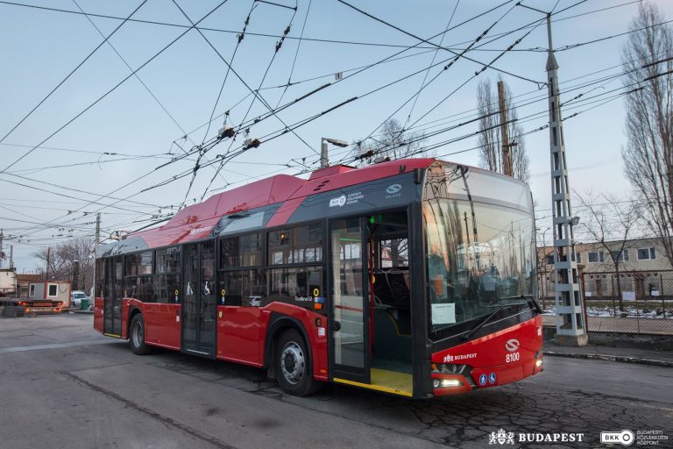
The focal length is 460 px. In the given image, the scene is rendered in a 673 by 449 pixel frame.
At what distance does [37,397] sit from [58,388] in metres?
0.60

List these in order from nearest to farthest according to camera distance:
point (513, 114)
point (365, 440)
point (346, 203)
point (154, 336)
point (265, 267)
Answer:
point (365, 440) < point (346, 203) < point (265, 267) < point (154, 336) < point (513, 114)

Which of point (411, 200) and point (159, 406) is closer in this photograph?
point (411, 200)

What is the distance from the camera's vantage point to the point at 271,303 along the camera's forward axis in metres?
7.50

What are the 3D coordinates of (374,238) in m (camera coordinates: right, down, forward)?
(0.65, 0.25, 7.83)

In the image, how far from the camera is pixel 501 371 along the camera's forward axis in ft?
17.7

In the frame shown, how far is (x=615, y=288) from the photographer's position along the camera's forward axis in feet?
55.3

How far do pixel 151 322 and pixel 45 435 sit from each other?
6.20 metres

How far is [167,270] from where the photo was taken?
10867 mm

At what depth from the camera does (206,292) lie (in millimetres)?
9312

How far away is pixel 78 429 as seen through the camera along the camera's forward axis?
555cm

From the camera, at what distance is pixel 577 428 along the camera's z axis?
16.7ft

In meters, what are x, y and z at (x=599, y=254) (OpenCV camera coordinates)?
(25.24, 2.90, 43.72)

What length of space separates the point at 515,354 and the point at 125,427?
15.9 feet

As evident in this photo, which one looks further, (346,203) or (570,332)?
(570,332)

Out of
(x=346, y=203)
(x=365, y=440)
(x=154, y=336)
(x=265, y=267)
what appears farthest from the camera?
(x=154, y=336)

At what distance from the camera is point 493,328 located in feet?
17.5

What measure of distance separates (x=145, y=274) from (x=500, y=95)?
51.2 feet

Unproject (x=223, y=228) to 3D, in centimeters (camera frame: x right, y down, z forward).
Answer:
(-224, 8, 905)

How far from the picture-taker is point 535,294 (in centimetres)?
623

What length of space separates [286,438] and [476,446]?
2.03 metres

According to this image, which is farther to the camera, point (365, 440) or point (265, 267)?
point (265, 267)

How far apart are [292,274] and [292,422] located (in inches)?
88.9
